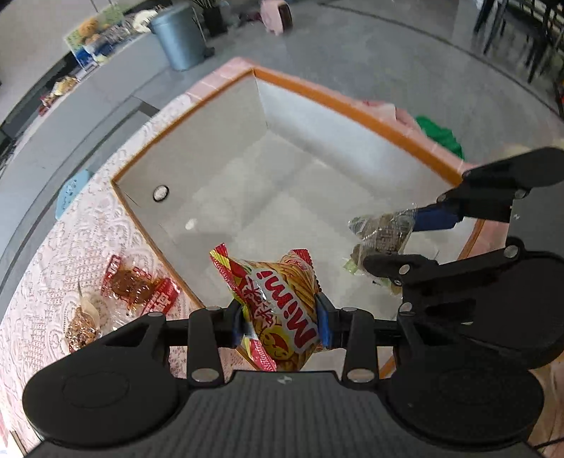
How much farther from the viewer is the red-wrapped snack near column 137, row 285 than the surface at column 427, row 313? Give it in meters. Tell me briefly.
0.171 meters farther.
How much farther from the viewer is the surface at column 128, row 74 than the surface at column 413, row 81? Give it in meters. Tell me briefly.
0.159 meters farther.
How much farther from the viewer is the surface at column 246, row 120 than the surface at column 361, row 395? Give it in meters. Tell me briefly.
0.271 meters farther.
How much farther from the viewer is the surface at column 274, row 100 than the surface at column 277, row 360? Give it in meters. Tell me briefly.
0.203 meters farther.
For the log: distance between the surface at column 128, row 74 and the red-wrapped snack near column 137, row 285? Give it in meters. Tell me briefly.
Roughly 1.503 meters in a straight line.
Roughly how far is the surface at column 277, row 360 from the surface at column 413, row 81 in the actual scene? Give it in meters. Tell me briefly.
1.335 meters or so.
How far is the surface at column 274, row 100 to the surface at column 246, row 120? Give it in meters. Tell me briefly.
They're about 0.045 meters apart.
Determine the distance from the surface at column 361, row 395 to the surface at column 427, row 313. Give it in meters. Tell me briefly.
Straight line: 0.075 meters.
